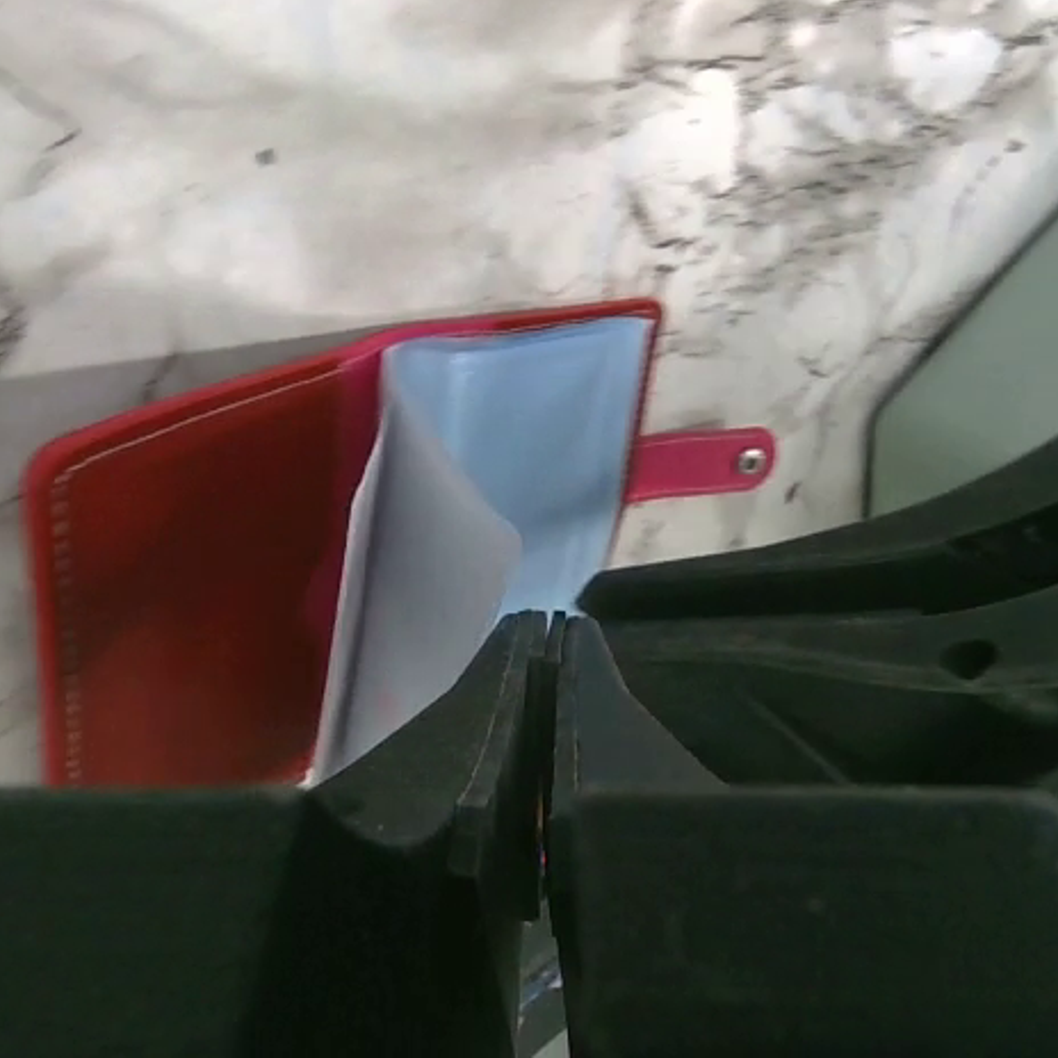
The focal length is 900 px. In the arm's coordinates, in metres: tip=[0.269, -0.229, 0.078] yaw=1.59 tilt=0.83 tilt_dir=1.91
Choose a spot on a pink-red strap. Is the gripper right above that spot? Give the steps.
Pink-red strap: pixel (682, 464)
Going straight down, the gripper lands at: (353, 497)
Gap right in the picture ≈ 0.107 m
Gap up in the picture ≈ -0.041 m (measured parallel to the ground, though from here the point appears above the landing spot)
Picture right, in the arm's axes = (cos(yaw), sin(yaw)) = (cos(1.59), sin(1.59)) = (-0.019, 1.000)
Picture up, in the arm's axes = (-sin(yaw), cos(yaw)) = (-1.000, -0.019)
Move = gap right × picture right + gap up × picture up = 0.107 × (-0.019, 1.000) + (-0.041) × (-1.000, -0.019) = (0.039, 0.108) m
Goal = tip + move = (0.269, -0.229) + (0.039, 0.108) = (0.308, -0.121) m
Length of the move = √(0.039² + 0.108²) = 0.115 m
Lined up (within 0.02 m)? 0.115 ≥ 0.02, so no
